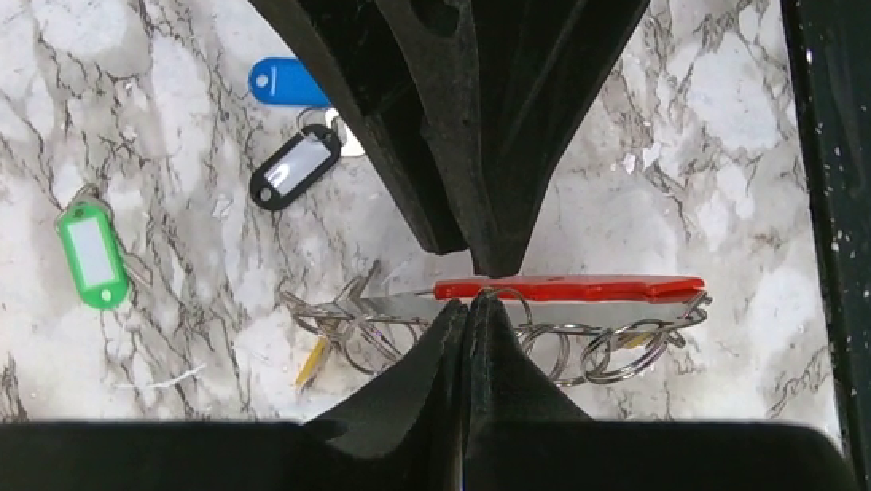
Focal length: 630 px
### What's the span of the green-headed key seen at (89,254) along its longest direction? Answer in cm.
Around 5.2 cm long.

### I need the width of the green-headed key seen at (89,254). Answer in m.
About 0.024 m, judging by the image.

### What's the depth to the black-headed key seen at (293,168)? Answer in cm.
It's about 28.6 cm away.

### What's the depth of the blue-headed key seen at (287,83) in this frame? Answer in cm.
That's 28.8 cm.

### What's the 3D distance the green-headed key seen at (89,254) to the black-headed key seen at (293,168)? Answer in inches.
That's roughly 3.9 in.

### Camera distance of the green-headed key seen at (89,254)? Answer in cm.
I'd say 28.1 cm.

